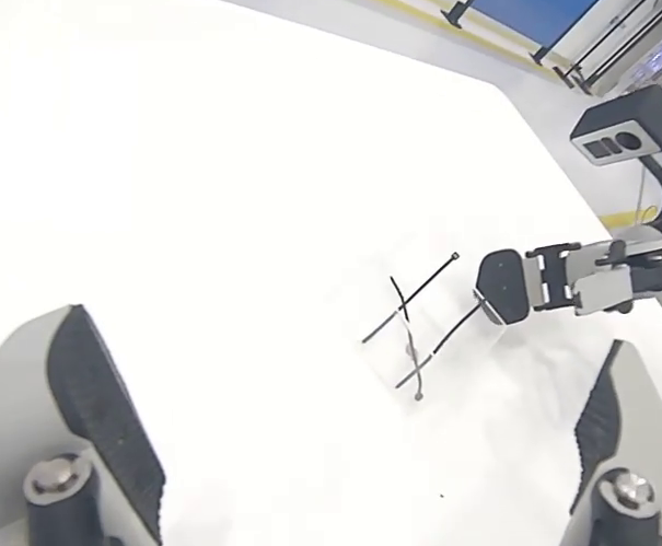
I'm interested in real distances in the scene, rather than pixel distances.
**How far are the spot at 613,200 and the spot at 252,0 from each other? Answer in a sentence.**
The distance from the spot at 613,200 to the spot at 252,0 is 89.5 inches.

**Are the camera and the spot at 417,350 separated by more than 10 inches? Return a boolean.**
True

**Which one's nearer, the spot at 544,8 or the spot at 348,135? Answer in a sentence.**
Out of the spot at 544,8 and the spot at 348,135, closest to the camera is the spot at 348,135.

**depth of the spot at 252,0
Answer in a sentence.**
In this image, the depth of the spot at 252,0 is roughly 79.2 inches.

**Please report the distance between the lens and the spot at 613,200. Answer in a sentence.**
From the viewpoint of this photo, the spot at 613,200 is 119.4 inches away.

